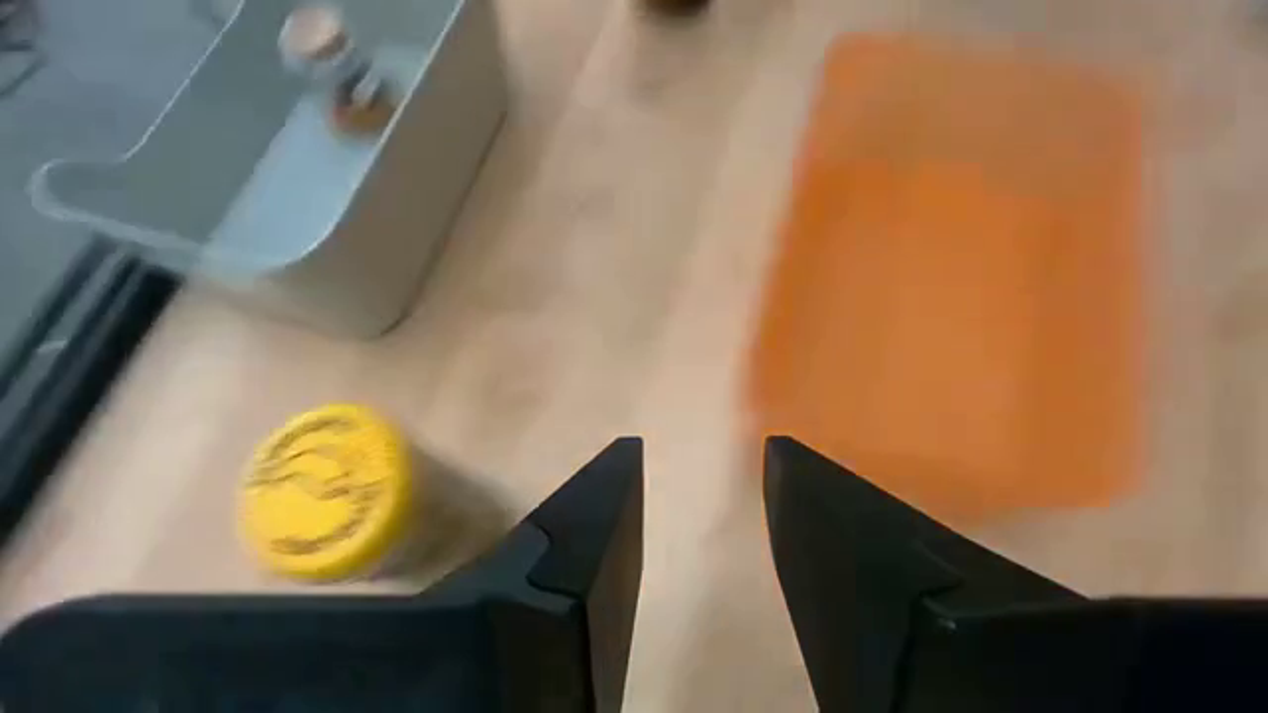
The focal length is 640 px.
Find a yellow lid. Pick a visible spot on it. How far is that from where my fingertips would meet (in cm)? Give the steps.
Where the fingertips would meet: pixel (698, 475), depth ≈ 11.0 cm
Yellow lid: pixel (327, 488), depth ≈ 17.2 cm
Forward = object depth - fingertip depth = 17.2 - 11.0 = 6.2 cm
Right of the fingertips ≈ -9.4 cm
Down from the fingertips ≈ 1.5 cm
Distance = √(forward² + right² + down²) = √(6.2² + (-9.4)² + 1.5²) = 11.4 cm
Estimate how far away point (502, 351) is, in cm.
30.3
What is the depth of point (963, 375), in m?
0.282
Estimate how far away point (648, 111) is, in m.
0.351
